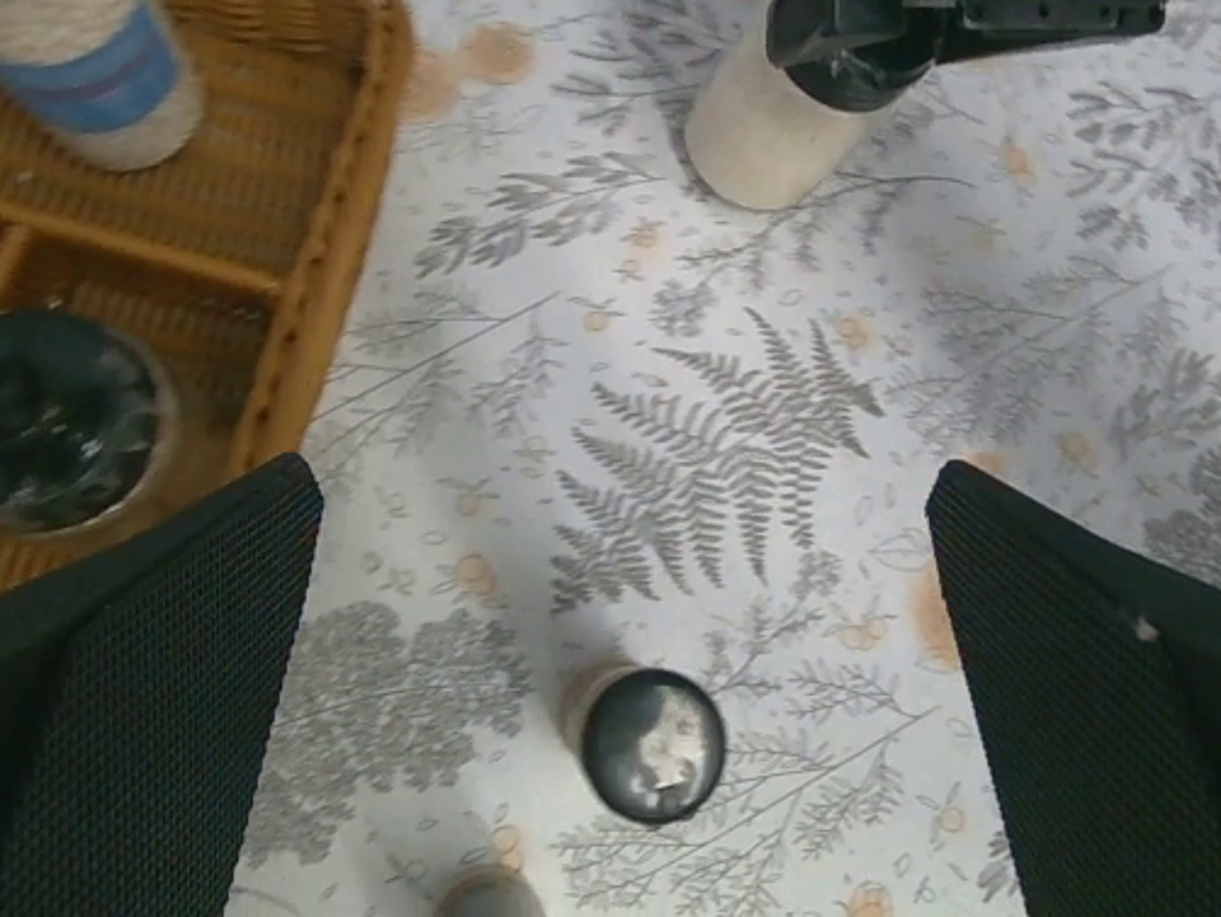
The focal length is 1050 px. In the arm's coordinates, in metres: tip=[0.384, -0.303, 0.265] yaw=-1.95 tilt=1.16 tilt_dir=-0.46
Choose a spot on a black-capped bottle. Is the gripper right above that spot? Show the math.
Black-capped bottle: pixel (54, 422)
Going straight down, the gripper lands at: (512, 582)
Error right in the image ≈ -0.123 m
Error up in the image ≈ 0.031 m
Image right, in the arm's axes = (cos(yaw), sin(yaw)) = (cos(-1.95), sin(-1.95)) = (-0.370, -0.929)
Image up, in the arm's axes = (-sin(yaw), cos(yaw)) = (0.929, -0.370)
Move = error right × image right + error up × image up = -0.123 × (-0.370, -0.929) + 0.031 × (0.929, -0.370) = (0.074, 0.103) m
Target = tip + move = (0.384, -0.303) + (0.074, 0.103) = (0.458, -0.200) m
Distance to move = √(0.074² + 0.103²) = 0.127 m
Lined up (within 0.02 m)? 0.127 ≥ 0.02, so no
